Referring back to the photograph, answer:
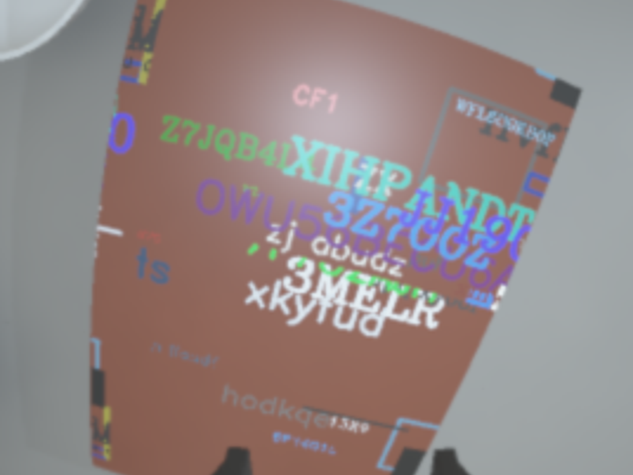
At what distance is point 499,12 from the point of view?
188 mm

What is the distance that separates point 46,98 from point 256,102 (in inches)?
4.41

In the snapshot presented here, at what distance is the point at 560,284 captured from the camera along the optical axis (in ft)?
0.737

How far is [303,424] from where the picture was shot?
22.1 cm

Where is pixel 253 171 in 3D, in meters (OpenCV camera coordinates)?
(-0.023, -0.025, 0.185)

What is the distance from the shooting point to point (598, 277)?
0.222 m

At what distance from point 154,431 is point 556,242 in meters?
0.217

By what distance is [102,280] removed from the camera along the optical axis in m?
0.203

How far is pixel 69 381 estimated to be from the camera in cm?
25.8

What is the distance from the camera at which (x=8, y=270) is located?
0.780 feet

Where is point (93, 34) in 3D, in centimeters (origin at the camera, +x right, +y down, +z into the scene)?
(-10.0, -9.4, 19.9)

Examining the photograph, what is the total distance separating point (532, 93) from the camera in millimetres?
170
